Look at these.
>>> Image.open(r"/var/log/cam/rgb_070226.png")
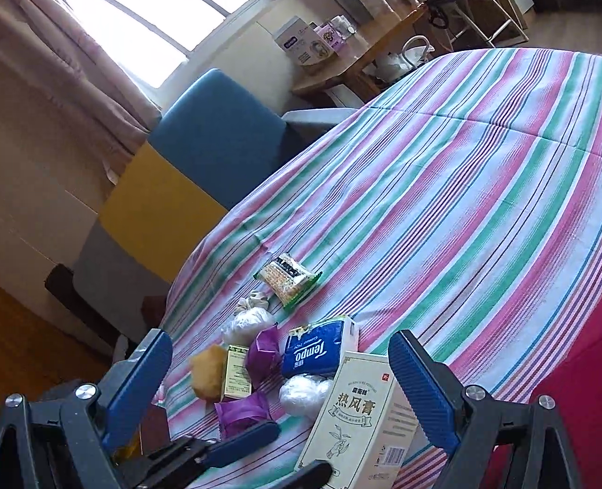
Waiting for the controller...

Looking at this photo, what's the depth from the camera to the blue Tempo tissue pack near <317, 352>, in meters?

0.245 meters

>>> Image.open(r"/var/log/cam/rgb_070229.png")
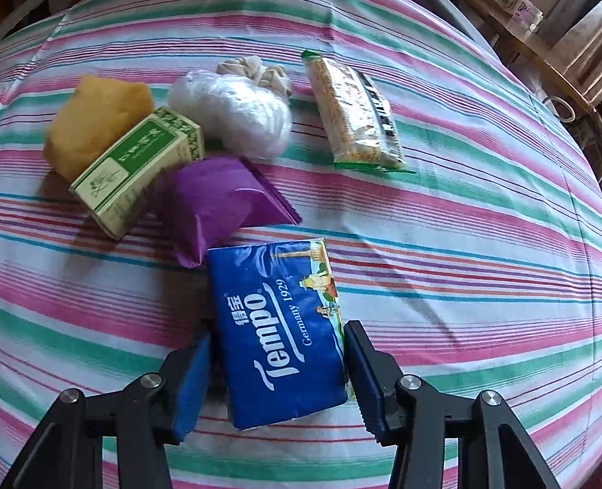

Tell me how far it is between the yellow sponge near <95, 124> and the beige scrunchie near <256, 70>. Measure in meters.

0.108 meters

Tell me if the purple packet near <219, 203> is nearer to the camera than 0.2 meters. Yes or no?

yes

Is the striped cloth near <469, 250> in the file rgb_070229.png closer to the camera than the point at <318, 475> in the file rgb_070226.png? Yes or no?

no

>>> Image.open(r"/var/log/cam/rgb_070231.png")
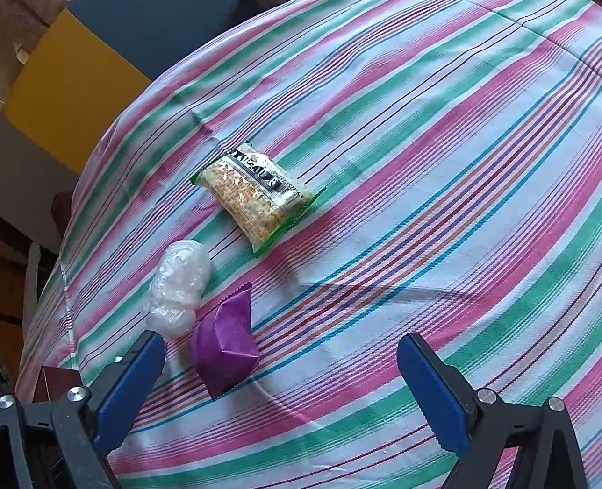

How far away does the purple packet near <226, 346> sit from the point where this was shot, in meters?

0.146 meters

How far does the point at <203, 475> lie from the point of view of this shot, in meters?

0.153 meters

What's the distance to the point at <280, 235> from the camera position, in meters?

0.182 meters

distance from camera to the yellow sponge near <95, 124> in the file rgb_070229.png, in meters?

0.124 meters

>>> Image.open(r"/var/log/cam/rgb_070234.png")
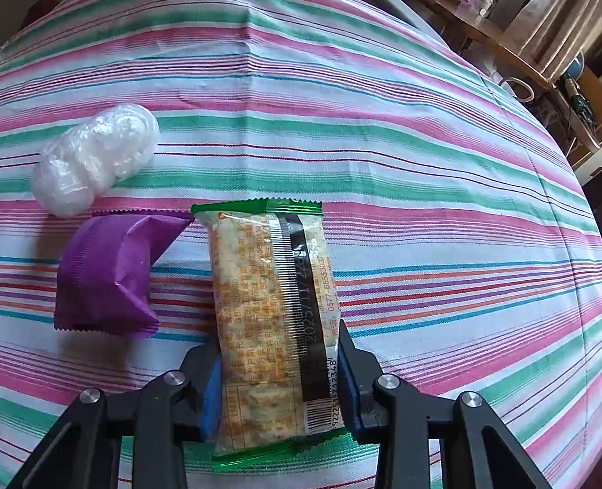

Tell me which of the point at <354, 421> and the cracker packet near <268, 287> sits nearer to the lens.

the point at <354, 421>

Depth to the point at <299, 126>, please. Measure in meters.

0.178 meters

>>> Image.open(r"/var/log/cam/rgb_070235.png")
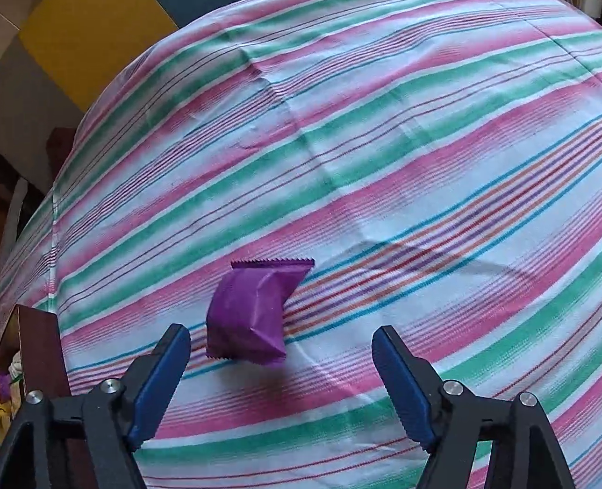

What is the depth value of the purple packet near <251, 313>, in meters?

0.129 meters

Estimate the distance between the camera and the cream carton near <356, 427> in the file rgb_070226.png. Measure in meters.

0.147 meters

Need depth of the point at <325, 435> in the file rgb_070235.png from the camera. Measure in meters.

0.128 meters

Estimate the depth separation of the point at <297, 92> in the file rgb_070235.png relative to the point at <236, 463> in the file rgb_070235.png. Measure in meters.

0.091 meters

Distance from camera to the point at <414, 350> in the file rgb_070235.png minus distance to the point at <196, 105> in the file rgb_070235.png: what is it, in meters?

-0.124 meters

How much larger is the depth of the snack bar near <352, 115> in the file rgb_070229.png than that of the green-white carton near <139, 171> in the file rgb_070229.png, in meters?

0.040 meters

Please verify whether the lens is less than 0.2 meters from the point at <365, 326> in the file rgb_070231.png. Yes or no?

yes

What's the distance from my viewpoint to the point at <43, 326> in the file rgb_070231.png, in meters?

0.378 meters

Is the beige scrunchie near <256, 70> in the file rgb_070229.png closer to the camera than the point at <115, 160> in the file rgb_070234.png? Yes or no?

no

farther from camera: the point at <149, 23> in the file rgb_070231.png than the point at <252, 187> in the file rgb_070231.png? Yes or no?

yes

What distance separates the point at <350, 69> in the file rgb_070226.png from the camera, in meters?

0.746 meters

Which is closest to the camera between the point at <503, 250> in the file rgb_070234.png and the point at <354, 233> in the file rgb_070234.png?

the point at <354, 233> in the file rgb_070234.png

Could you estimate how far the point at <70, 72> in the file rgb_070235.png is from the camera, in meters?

0.498 meters

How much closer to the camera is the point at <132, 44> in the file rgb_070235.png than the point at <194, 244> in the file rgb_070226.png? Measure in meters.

0.483 meters

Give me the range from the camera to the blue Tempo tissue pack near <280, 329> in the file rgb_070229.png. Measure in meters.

0.103 meters

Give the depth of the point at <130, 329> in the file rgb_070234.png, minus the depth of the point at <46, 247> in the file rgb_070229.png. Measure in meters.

-0.035 meters

